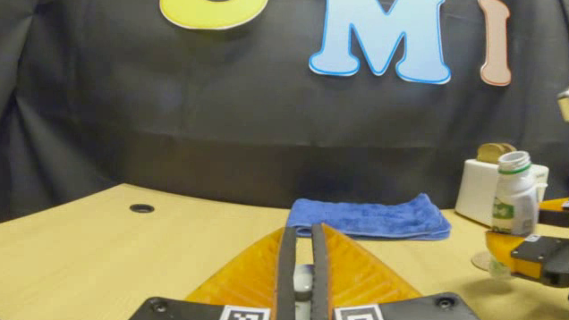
Operator: Quick one: depth of the spot at column 208, row 208?
Robot: about 68.1 centimeters
Operator: What's the range from the camera to the spot at column 222, row 15?
Robot: about 61.0 centimeters
Operator: Give me the depth of the spot at column 280, row 141.
Robot: about 66.6 centimeters
